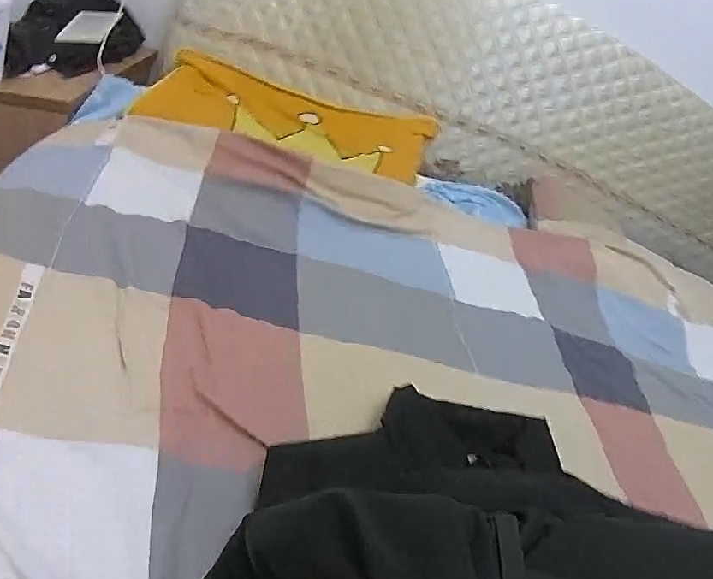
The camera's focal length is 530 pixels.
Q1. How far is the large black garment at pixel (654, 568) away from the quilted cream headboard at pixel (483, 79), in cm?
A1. 121.9 centimetres

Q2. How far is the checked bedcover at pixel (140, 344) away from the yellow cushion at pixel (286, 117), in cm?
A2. 61.2 centimetres

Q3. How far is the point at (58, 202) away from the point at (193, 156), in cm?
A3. 25.8 centimetres

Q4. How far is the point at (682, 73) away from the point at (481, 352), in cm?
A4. 101.6 centimetres

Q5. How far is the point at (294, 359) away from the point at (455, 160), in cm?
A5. 80.8 centimetres

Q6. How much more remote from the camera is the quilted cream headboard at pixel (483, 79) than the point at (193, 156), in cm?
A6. 27.5 centimetres

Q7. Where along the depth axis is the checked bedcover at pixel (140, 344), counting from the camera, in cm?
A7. 57.8 centimetres

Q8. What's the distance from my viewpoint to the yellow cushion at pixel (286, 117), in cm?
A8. 102.9 centimetres

